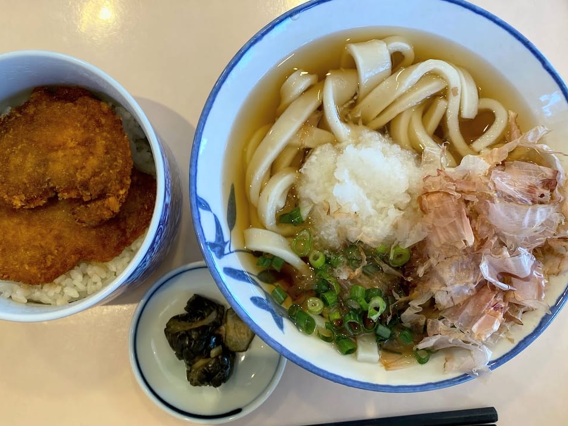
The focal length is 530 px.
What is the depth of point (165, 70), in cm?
32.1
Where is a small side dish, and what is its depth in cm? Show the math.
Position in the image: (192, 339)
Edges: (149, 288), (248, 412)
Size in the image = √((248 - 149)² + (412 - 288)²) = 159 px
Real size ≈ 8.9 cm
Distance = focal length × real size / size in the image = 530 × 8.9 / 159 = 29.7 cm
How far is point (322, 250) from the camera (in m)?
0.289
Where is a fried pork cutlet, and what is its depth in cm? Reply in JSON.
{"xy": [48, 155], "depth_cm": 25.5}
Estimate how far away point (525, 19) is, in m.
0.330
